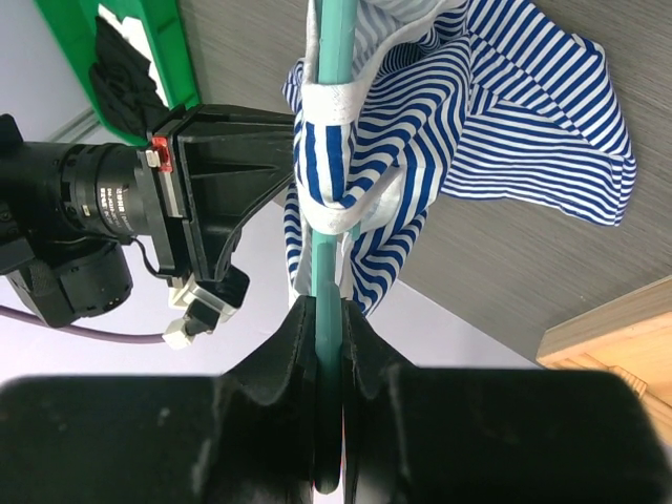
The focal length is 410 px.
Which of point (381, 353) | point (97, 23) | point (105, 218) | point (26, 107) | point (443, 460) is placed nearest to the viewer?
point (443, 460)

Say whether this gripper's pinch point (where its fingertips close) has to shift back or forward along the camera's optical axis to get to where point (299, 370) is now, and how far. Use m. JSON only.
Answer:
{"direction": "back", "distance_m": 0.069}

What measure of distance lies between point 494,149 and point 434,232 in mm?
200

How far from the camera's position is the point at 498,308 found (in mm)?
637

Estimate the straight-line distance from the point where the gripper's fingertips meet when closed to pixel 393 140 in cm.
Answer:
8.0

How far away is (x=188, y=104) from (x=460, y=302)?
53.6 cm

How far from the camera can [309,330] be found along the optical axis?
10.6 cm

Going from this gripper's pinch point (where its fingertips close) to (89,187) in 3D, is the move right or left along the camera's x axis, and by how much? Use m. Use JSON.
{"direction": "left", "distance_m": 0.142}

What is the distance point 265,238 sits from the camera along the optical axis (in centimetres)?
74.9

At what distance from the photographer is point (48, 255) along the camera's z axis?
0.857 feet

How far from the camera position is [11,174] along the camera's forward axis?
23.9 centimetres

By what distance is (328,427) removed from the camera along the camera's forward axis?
9.6 cm

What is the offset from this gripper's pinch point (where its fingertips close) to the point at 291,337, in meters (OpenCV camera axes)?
(-0.008, 0.002, -0.050)

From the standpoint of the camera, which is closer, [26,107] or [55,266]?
[55,266]

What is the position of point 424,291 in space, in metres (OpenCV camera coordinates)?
(0.153, 0.065, 0.722)

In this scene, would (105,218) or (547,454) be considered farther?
(105,218)

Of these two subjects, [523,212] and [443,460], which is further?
[523,212]

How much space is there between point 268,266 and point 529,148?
474 millimetres

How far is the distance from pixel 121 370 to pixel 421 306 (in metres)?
0.498

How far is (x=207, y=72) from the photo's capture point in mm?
588

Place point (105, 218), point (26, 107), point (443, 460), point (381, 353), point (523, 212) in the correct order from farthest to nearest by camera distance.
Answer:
point (26, 107) > point (523, 212) > point (105, 218) > point (381, 353) > point (443, 460)

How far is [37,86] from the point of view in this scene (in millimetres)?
679

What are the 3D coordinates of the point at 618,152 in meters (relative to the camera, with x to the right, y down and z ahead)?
(0.226, -0.081, 0.327)

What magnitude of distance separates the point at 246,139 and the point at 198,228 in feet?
0.199

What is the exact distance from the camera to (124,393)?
0.033 metres

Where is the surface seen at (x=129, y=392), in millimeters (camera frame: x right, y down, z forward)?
(-17, 11, 33)

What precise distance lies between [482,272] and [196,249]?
1.467 ft
